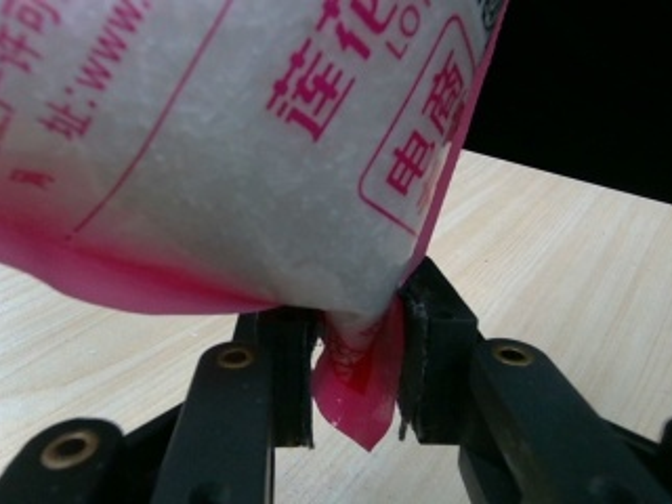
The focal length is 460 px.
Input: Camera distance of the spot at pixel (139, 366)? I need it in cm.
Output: Looks like 17.0 centimeters.
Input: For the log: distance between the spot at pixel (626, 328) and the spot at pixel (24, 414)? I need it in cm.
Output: My estimate is 23.8 centimeters.
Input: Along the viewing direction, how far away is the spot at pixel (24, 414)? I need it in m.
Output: About 0.150 meters.
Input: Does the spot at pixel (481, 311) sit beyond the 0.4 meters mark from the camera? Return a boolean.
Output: false
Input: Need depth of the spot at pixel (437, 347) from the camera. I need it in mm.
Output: Its depth is about 75 millimeters.
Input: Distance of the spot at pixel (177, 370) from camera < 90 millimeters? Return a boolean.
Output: false
